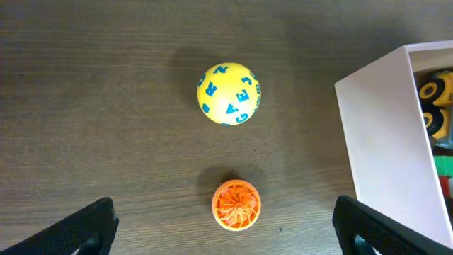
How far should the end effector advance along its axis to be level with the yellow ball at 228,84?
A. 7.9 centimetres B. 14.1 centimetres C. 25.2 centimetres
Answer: B. 14.1 centimetres
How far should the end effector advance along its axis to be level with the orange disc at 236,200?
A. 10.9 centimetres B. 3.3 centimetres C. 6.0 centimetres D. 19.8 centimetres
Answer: A. 10.9 centimetres
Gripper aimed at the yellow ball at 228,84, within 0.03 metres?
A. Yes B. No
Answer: A. Yes
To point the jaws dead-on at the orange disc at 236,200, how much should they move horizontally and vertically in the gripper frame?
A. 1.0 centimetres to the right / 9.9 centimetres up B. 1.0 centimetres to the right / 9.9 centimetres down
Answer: B. 1.0 centimetres to the right / 9.9 centimetres down
